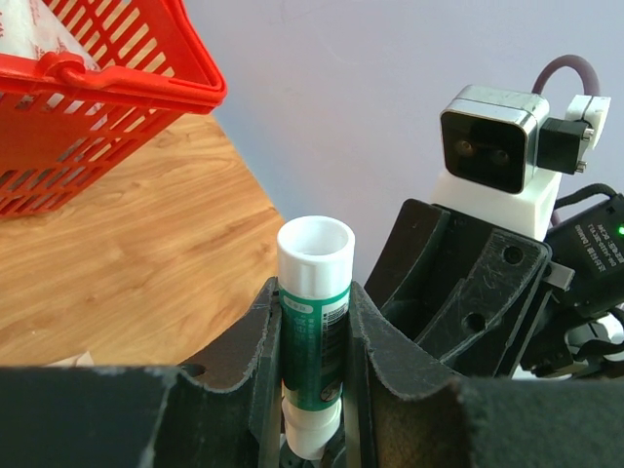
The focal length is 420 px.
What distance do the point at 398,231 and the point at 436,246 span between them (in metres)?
0.02

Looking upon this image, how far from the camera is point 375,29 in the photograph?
69.8 centimetres

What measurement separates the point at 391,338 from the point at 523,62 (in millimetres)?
680

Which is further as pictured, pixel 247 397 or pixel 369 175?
pixel 369 175

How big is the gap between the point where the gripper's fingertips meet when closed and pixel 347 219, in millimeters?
669

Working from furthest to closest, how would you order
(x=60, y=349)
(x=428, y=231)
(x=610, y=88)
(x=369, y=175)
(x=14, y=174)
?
(x=369, y=175) > (x=610, y=88) > (x=60, y=349) > (x=14, y=174) > (x=428, y=231)

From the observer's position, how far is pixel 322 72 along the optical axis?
0.75 metres

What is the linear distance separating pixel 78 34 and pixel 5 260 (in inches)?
9.04

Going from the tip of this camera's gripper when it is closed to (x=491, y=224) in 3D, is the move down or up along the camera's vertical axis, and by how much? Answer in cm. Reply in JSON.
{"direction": "up", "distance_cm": 2.3}

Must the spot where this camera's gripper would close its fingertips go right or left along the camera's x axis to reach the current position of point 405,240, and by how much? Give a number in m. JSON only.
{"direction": "right", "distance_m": 0.042}

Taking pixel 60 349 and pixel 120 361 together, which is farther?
pixel 120 361

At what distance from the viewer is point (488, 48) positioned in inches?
25.35

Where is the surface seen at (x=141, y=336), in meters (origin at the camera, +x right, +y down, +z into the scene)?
(-0.183, 0.111, 0.456)

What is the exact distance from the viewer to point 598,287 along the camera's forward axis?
226 mm

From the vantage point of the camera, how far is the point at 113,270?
18.51 inches

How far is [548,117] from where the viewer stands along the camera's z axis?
0.18 m

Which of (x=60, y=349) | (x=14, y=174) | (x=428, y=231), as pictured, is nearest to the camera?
(x=428, y=231)

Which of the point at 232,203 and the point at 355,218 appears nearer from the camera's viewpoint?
the point at 232,203

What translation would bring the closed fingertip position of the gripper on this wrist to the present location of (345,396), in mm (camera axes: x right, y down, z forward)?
(9, 30, -24)

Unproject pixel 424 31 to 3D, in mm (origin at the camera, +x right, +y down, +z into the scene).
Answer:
(181, -324, 671)

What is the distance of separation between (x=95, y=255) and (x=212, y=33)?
537mm

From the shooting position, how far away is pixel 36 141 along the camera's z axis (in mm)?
300

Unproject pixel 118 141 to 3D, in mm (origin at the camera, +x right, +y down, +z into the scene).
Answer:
(-167, -79, 366)

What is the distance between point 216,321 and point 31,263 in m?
0.22

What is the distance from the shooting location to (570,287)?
0.23 m

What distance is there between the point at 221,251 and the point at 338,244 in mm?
537

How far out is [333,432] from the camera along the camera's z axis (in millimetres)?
139
